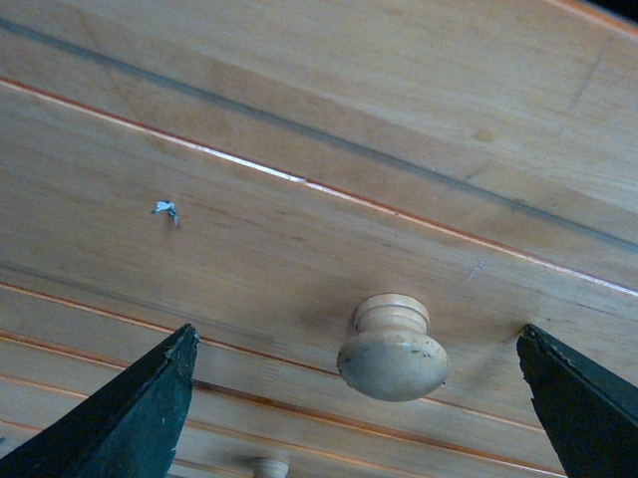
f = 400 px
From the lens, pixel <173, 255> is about 9.3 cm away.
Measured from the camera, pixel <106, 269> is 10.0 cm away.
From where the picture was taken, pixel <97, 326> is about 12.2 cm away.
